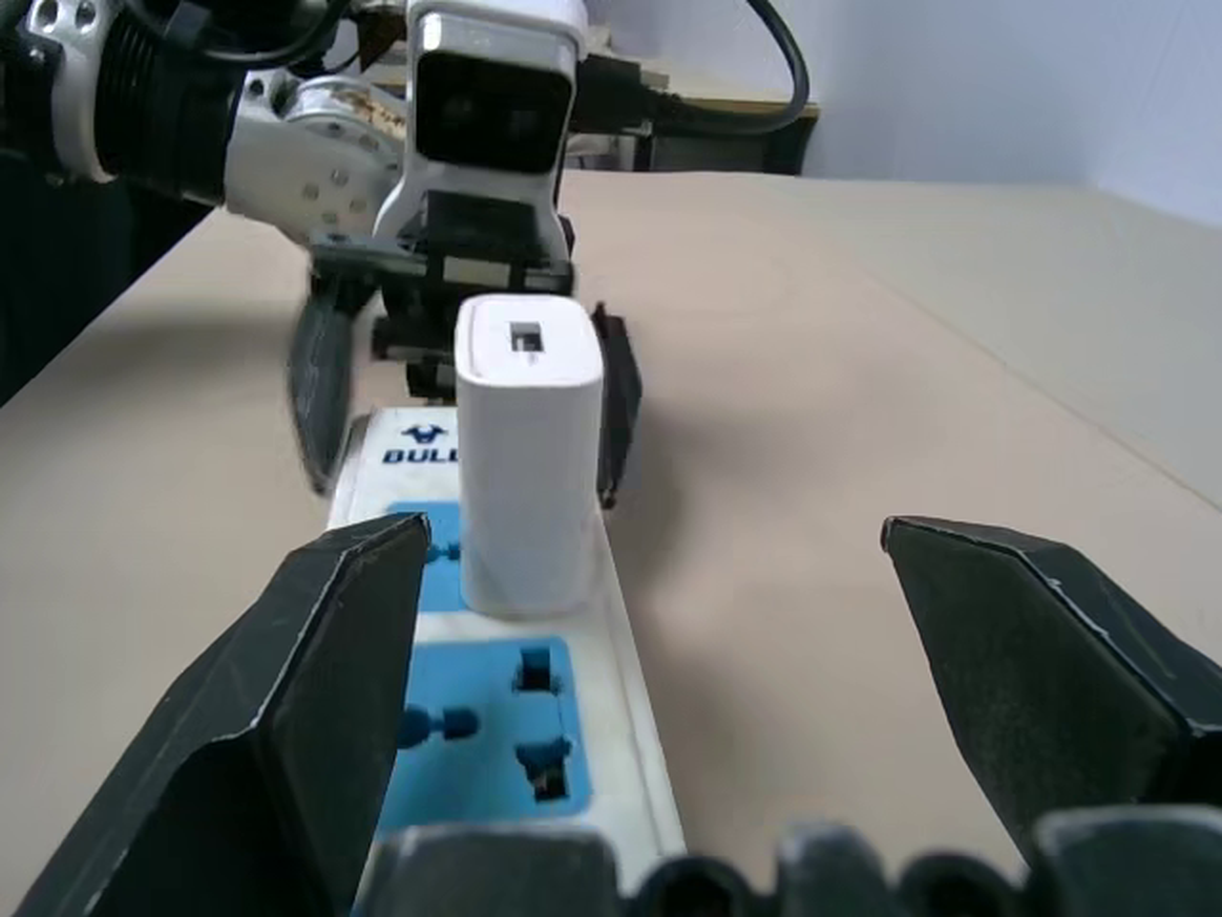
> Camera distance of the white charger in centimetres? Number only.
12.9
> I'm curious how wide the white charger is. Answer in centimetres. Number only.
2.3
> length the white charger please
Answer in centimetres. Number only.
6.0
